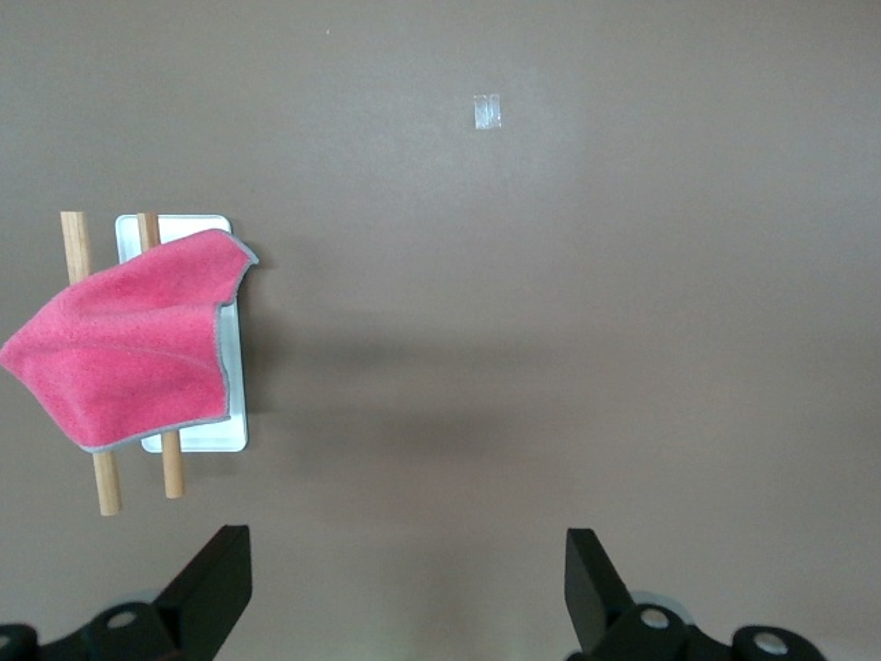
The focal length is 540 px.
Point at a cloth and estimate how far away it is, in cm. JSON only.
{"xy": [117, 357], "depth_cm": 39.8}
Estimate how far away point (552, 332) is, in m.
0.549
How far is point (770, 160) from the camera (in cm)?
52.3
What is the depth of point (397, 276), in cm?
53.2
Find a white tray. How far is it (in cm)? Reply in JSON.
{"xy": [218, 437], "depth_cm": 55.2}
